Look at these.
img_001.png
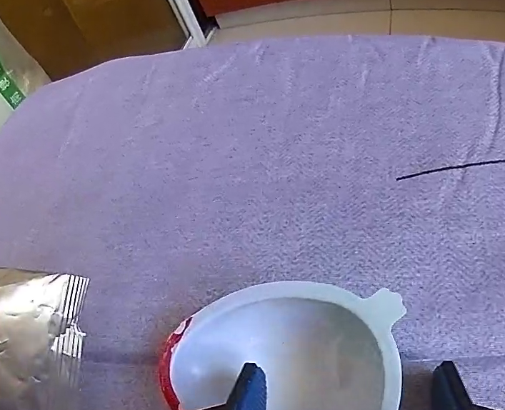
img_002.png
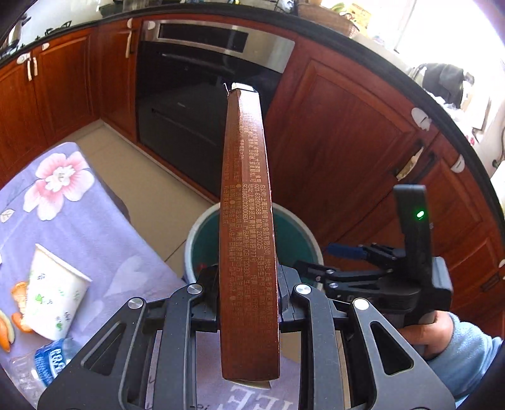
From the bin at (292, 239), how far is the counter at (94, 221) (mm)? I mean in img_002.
347 millimeters
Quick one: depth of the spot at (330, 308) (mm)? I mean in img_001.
112 millimeters
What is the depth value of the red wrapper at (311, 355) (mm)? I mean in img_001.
115 millimeters
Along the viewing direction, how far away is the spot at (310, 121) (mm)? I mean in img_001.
190 millimeters
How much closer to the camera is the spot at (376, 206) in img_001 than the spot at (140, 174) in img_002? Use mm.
690 millimeters
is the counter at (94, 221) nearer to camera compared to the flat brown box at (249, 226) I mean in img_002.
No
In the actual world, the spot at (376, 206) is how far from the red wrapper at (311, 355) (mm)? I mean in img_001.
64 millimeters
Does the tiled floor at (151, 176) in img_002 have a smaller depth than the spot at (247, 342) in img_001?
No
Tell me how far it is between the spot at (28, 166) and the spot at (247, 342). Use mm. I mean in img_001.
209 millimeters
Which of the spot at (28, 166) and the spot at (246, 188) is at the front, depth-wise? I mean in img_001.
The spot at (246, 188)
